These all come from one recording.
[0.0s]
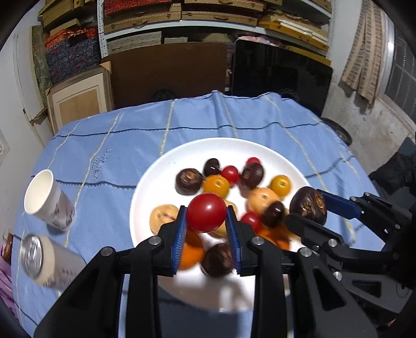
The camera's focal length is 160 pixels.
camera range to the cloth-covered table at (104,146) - 0.309 meters
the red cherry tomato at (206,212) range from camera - 0.105 meters
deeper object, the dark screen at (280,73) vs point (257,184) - The dark screen at (280,73)
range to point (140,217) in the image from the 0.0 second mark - 0.180 meters
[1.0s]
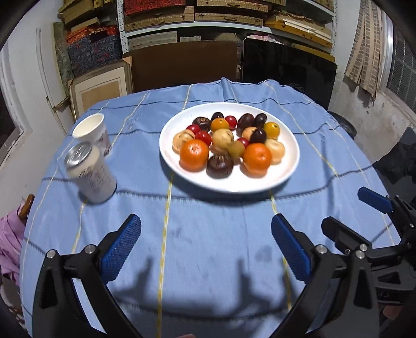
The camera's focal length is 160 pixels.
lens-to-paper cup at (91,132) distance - 0.224 meters
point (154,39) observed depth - 0.878 meters
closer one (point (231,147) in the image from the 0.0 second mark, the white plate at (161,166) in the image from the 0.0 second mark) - The white plate at (161,166) in the image from the 0.0 second mark
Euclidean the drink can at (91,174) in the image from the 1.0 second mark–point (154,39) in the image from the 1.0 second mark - 1.260 meters
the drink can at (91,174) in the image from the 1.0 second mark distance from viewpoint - 0.181 meters
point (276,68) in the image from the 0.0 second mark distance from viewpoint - 0.921 meters
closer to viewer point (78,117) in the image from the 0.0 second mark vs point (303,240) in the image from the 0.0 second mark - Point (303,240) in the image from the 0.0 second mark
